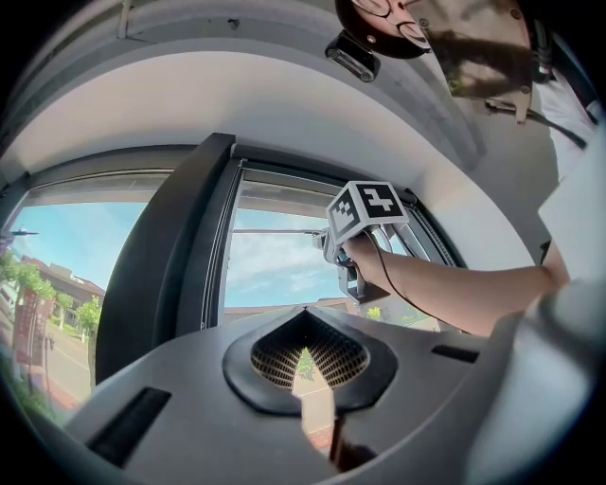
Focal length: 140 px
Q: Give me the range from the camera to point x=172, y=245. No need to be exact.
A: The distance between the lens and point x=172, y=245 is 0.13 m.
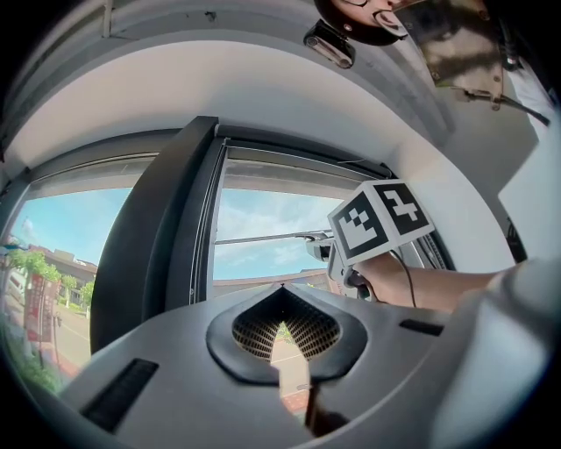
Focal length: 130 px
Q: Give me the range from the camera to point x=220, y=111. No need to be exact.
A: The distance between the lens and point x=220, y=111 is 0.32 m.
